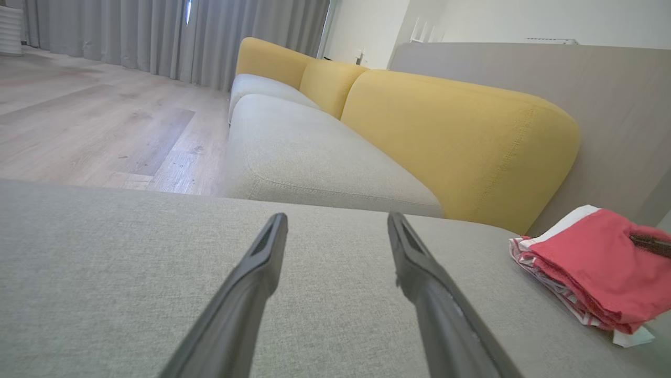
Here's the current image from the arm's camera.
Input: How much further from the lens than the red garment located at (x=592, y=268) is the point at (x=122, y=41) (mm)? Just the number. (Use null if it's out of view.)
Output: 2276
Input: Estimate the true distance between the sofa located at (x=309, y=158) and the point at (x=468, y=277). Give it in mm. Just the number. (Use null if it's out of view.)
Output: 428
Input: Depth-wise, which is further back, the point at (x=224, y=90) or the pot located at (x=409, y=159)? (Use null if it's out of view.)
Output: null
